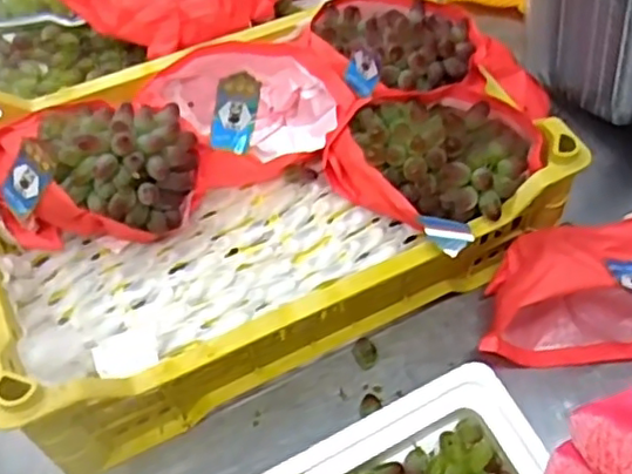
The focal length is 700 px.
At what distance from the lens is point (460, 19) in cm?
63.2

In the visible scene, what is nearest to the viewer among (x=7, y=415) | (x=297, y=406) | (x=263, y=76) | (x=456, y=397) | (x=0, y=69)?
(x=7, y=415)

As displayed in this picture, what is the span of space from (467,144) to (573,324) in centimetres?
18.4

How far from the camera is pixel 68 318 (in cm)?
56.3

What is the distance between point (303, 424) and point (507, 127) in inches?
11.67

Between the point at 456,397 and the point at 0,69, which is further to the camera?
the point at 0,69

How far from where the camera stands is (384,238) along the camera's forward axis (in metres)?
0.59

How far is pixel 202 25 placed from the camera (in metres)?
0.67

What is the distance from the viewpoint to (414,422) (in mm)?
516

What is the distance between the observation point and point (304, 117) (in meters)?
0.66

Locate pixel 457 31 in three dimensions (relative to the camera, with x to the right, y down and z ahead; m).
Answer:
(0.129, -0.187, 0.627)

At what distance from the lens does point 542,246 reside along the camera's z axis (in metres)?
0.56

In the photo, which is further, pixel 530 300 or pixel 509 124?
pixel 509 124

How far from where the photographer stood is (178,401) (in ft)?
1.80

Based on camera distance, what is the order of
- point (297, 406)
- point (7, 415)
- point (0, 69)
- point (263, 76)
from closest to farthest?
point (7, 415)
point (297, 406)
point (263, 76)
point (0, 69)

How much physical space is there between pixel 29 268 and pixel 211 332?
158 millimetres

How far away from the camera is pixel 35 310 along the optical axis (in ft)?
1.81

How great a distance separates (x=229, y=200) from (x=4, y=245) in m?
0.18

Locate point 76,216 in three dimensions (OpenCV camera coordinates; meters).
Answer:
(-0.185, -0.016, 0.561)

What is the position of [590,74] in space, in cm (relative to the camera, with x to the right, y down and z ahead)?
(27.8, -16.5, 68.8)

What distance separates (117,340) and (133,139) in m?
0.15

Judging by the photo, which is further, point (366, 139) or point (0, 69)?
point (0, 69)

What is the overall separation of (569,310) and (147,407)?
0.35 m
